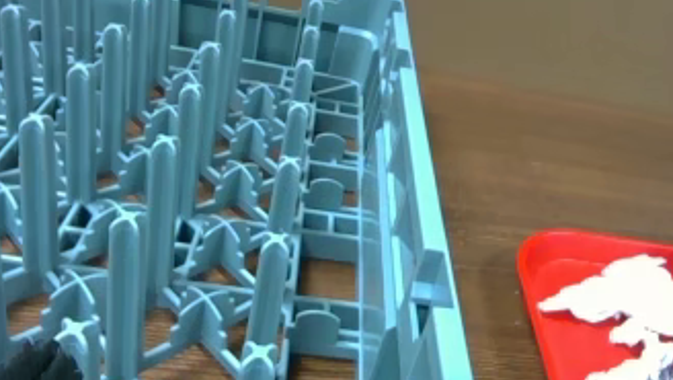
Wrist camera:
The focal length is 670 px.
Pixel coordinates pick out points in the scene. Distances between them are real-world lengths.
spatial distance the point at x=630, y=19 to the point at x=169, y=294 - 49.4 centimetres.
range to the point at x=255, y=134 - 41.7 centimetres.
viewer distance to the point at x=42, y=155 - 28.5 centimetres.
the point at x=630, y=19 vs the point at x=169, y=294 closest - The point at x=169, y=294.
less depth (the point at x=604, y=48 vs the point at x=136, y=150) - The point at x=136, y=150.
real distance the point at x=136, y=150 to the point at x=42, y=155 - 9.6 centimetres.
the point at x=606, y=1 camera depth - 58.4 centimetres.
